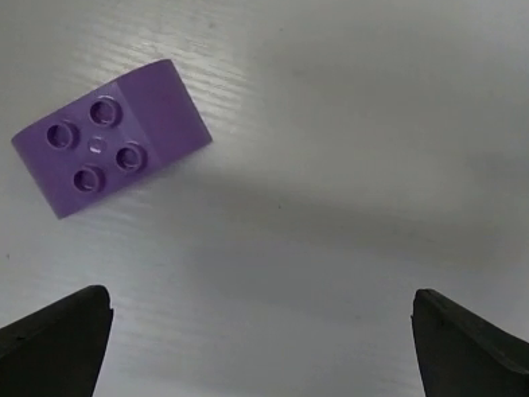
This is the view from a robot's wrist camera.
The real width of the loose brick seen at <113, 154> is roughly three centimetres.
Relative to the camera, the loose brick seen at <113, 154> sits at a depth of seventeen centimetres.
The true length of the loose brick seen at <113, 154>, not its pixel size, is six centimetres.
